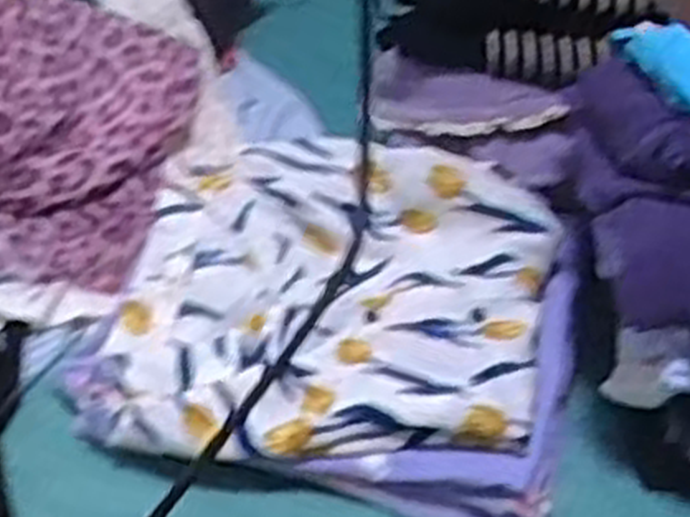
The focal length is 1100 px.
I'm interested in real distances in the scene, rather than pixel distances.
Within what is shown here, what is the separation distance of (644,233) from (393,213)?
224 mm

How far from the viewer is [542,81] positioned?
0.825 m

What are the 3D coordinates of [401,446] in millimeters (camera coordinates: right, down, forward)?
(37, 122, 710)

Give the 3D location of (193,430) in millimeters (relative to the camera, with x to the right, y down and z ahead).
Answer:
(-100, 114, 731)

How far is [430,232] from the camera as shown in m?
0.817

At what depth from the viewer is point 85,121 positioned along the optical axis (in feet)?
3.102

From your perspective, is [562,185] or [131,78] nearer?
[562,185]

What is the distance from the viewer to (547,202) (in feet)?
2.730

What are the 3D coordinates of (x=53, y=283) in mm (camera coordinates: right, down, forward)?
(-230, 20, 881)

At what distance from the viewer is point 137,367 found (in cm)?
74.8

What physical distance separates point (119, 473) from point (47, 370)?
124mm

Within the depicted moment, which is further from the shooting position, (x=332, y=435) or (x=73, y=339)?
(x=73, y=339)

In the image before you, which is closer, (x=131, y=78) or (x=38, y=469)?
(x=38, y=469)

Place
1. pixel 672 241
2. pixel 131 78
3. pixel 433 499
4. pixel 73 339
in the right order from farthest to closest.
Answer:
pixel 131 78 > pixel 73 339 > pixel 433 499 > pixel 672 241

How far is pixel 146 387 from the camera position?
0.741 m

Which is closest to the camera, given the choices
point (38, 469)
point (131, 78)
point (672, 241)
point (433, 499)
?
point (672, 241)

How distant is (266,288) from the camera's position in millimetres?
784

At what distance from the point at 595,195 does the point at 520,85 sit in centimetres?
17.6

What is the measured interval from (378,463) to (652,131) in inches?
10.65

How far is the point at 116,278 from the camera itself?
0.893 m

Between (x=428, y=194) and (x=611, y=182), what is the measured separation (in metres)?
0.179

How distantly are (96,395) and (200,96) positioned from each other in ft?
1.217

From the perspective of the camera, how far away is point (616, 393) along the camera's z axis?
0.728 m
